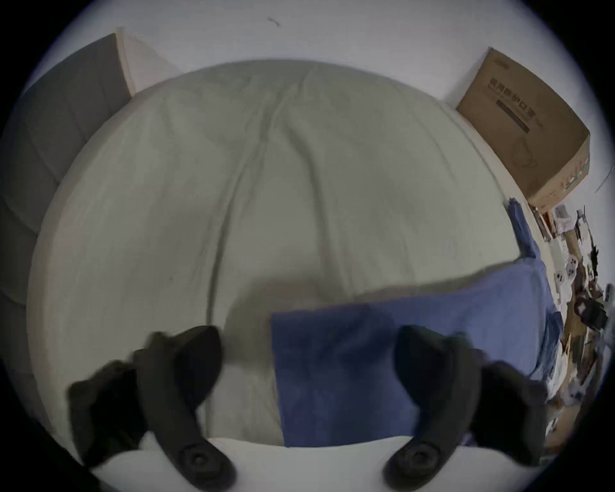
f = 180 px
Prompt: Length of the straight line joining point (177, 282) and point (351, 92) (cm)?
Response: 33.4 cm.

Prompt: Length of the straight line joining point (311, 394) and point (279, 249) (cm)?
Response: 8.6 cm.

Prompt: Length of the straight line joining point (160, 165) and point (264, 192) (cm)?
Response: 11.6 cm.

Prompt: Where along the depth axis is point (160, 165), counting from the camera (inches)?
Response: 4.9 in.

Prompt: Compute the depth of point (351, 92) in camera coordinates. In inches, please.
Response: 8.6 in.

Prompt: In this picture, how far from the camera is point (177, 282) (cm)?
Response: 9.1 cm.

